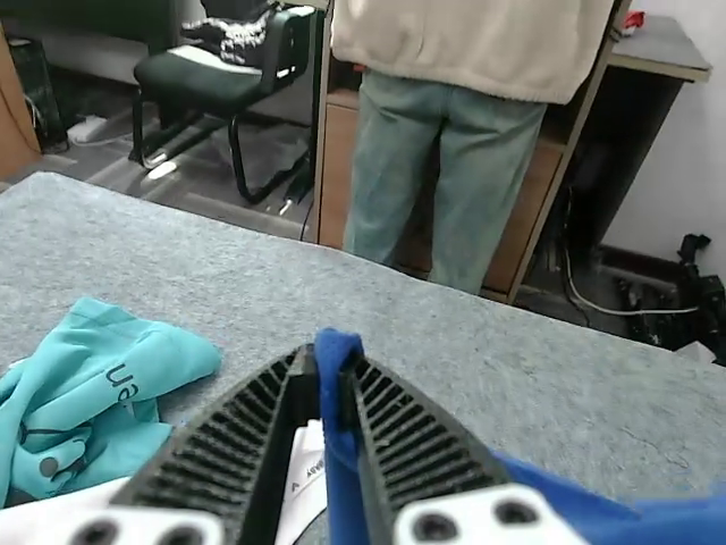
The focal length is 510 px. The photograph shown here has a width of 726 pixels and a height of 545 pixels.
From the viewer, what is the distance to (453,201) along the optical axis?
0.969 meters

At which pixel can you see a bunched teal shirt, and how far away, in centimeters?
(92,387), 30.9 centimeters

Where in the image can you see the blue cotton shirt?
[337, 455]

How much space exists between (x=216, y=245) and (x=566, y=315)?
1.326 meters

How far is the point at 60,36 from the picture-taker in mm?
2134

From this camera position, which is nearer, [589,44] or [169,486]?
[169,486]

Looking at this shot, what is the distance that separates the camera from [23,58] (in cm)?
179.7

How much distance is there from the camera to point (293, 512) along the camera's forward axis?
0.998 feet

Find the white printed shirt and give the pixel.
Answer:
(301, 478)

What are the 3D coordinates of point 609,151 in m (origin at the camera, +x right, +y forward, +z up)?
(0.790, 1.583, 0.353)

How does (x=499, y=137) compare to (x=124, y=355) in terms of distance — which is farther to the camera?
(x=499, y=137)

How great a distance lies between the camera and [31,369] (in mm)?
305

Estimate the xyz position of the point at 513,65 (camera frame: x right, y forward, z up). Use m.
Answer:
(0.245, 0.781, 0.304)

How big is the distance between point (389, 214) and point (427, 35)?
34.8 cm

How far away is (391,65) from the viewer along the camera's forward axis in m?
0.836

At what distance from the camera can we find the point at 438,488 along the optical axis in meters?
0.081

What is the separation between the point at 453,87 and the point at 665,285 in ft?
4.030

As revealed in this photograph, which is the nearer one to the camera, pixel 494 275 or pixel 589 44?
pixel 589 44

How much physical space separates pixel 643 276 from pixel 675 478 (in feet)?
5.067

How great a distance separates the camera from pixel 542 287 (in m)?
1.637
